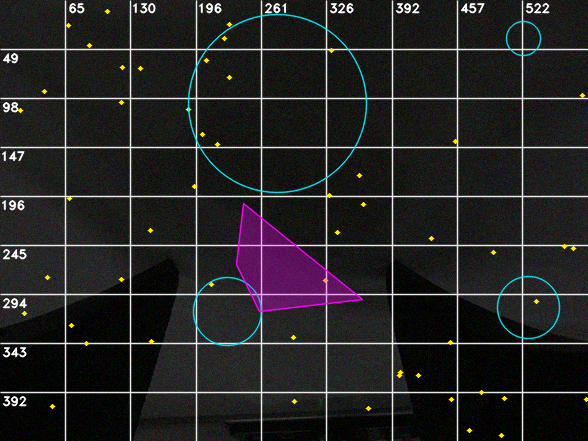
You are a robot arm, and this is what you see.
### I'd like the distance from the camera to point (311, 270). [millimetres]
147 millimetres.

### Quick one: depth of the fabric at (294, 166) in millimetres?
105 millimetres.

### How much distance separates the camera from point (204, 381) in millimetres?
273 millimetres.

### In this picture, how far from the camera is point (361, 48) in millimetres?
78 millimetres.

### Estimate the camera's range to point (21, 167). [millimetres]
108 millimetres.

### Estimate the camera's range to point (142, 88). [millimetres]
87 millimetres.

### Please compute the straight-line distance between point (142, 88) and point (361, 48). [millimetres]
52 millimetres.

